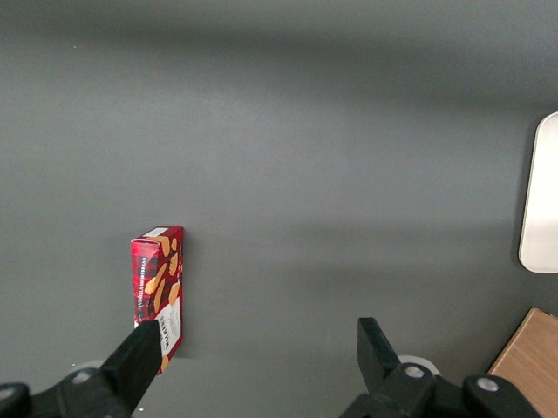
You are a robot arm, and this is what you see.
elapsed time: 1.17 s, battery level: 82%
Q1. Range to the spot at pixel (517, 190)?
A1. 54.1 centimeters

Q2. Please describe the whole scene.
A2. A plain grey surface fills most of the view, with a red box with pictures of nuts or snacks on it standing at the lower left. Two black gripper fingers reach in from the bottom edge. A white rounded object and a wooden item are partly visible at the right side.

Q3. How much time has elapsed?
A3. The elapsed time is 1.17 s.

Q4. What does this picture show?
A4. It shows a grey surface with a small red box near a black gripper, and parts of a white object and a wooden item at the right edge.

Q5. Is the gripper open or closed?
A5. It is open.

Q6. Which is the far one, the spot at pixel (411, 269) or the red patterned biscuit box at pixel (157, 291)?
A6. the spot at pixel (411, 269)

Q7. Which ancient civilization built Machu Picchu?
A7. Machu Picchu was built by the Inca.

